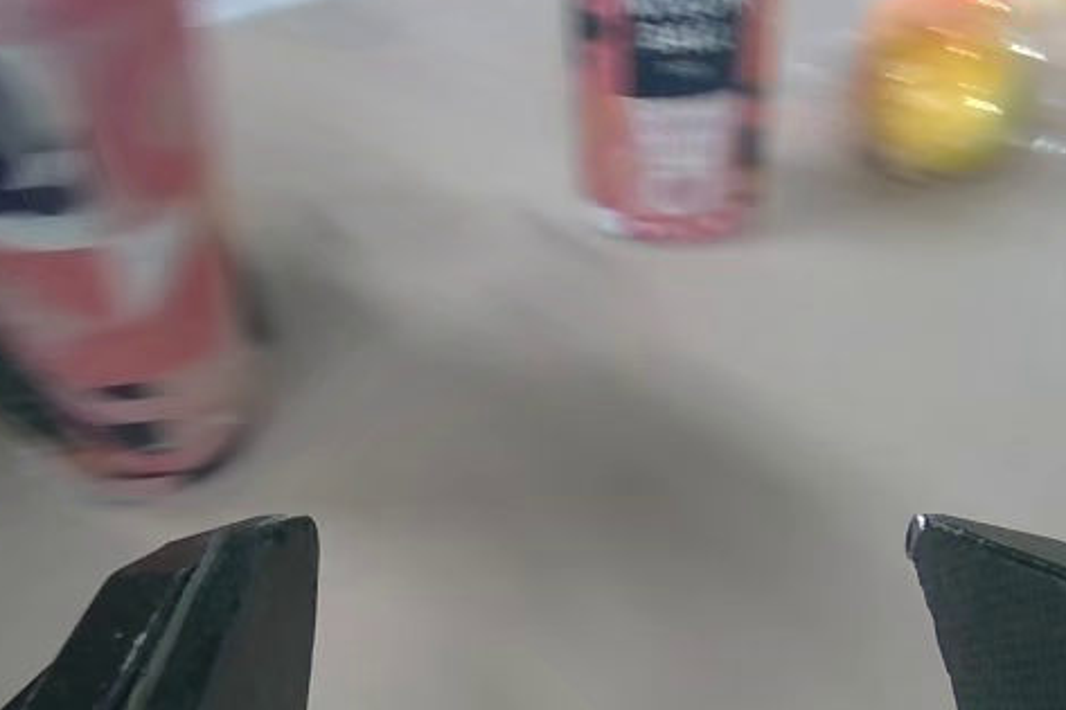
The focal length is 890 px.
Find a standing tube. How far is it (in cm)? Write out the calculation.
Location: (672, 80)
Endpoints: (578, 81), (767, 81)
Size in the image = 767 - 578 = 189 px
True size ≈ 6.6 cm
Distance = focal length × true size / size in the image = 890 × 6.6 / 189 = 31.1 cm
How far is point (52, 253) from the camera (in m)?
0.183
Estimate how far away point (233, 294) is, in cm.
22.3
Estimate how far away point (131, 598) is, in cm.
7.0
